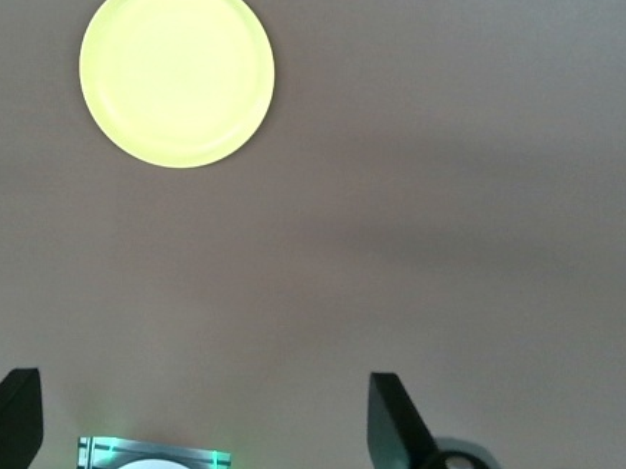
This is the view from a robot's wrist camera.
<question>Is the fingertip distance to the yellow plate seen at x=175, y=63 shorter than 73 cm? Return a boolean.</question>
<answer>True</answer>
